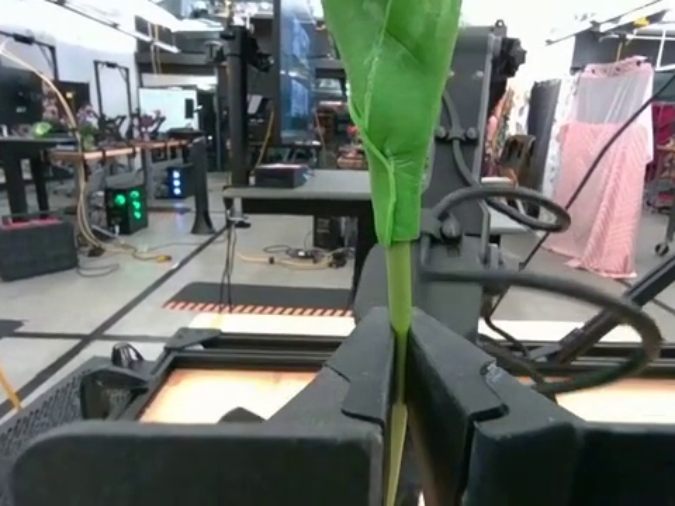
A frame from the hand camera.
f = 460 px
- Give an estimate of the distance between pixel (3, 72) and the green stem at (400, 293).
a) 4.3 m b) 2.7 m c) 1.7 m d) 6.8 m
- a)
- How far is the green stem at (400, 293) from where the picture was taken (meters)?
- 0.1 m.
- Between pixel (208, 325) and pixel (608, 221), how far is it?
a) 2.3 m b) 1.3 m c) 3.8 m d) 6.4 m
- c)
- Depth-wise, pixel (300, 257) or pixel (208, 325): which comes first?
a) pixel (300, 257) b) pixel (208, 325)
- b)
